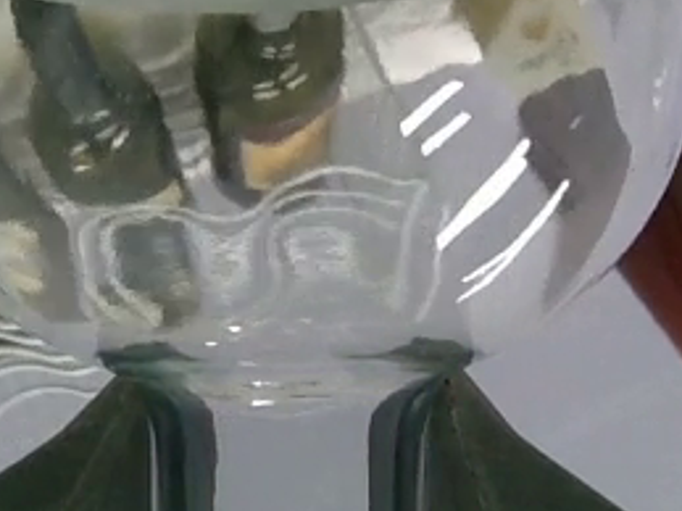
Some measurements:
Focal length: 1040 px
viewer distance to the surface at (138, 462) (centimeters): 9.9
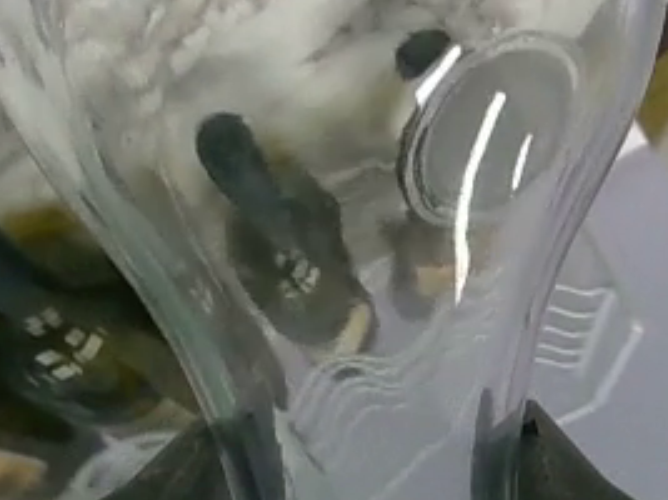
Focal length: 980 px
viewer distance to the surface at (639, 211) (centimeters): 68.2
